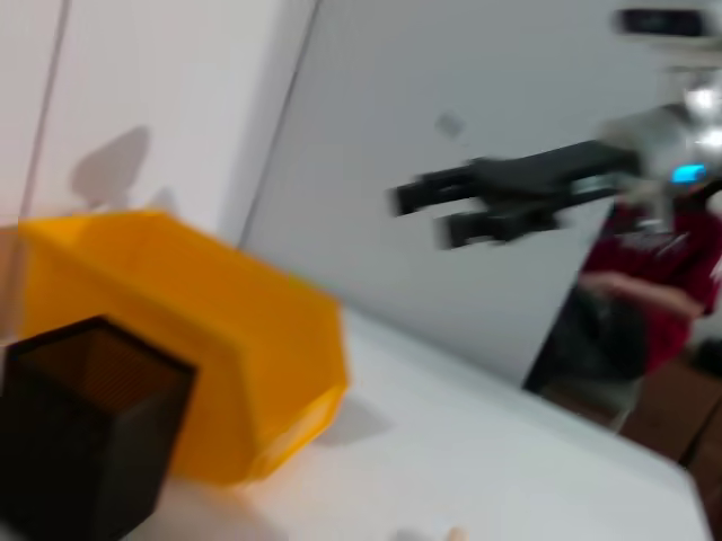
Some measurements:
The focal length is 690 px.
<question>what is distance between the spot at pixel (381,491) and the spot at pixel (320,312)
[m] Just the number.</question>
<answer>0.14</answer>
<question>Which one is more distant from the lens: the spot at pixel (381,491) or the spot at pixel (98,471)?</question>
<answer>spot at pixel (381,491)</answer>
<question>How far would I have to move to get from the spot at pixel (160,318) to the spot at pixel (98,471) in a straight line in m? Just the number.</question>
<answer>0.11</answer>
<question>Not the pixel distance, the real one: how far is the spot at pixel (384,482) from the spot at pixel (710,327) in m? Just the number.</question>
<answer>2.40</answer>
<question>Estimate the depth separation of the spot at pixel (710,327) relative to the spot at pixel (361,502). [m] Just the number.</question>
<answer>2.06</answer>
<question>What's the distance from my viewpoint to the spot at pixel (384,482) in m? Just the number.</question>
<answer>0.53</answer>
